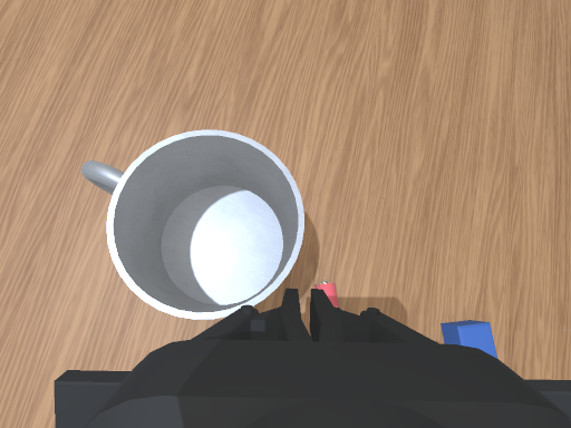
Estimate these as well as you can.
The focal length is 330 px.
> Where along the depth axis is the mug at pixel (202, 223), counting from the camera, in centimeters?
The depth is 23.2 cm.
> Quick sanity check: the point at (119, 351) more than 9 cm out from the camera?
Yes
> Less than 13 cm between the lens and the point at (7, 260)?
No
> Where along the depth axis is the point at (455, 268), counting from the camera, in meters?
0.247 m.
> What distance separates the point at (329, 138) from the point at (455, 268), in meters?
Estimated: 0.139 m.
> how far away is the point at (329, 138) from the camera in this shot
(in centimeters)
26.1 cm.
